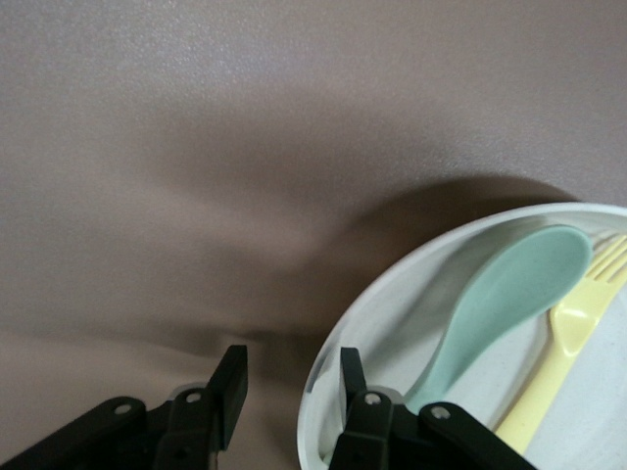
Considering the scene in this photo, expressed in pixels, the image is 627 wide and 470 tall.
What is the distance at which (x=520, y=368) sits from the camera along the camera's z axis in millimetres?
188

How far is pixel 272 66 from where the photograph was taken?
0.441ft

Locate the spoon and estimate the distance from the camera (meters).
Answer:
(499, 303), 0.160 meters

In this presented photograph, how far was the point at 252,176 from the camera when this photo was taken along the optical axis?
0.147 m

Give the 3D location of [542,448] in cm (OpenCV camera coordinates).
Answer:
(12.6, 11.7, 21.0)

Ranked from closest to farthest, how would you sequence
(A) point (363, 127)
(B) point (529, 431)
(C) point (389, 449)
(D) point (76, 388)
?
(C) point (389, 449) < (A) point (363, 127) < (D) point (76, 388) < (B) point (529, 431)

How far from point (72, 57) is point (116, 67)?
0.54 inches

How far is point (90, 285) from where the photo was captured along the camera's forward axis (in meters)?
0.154

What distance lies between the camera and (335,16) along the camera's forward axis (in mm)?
131

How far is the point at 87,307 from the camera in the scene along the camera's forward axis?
15.7cm

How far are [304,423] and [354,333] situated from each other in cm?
4.2

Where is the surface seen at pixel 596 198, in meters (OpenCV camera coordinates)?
(0.123, -0.018, 0.165)

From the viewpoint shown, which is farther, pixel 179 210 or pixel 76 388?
pixel 76 388

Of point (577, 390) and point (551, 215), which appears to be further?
point (577, 390)

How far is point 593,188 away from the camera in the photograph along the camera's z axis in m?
0.164

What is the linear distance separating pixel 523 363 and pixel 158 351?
175 millimetres

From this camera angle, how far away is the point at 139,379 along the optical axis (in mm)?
171

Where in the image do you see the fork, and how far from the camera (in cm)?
(572, 327), 17.6 cm

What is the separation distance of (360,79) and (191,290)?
107 millimetres
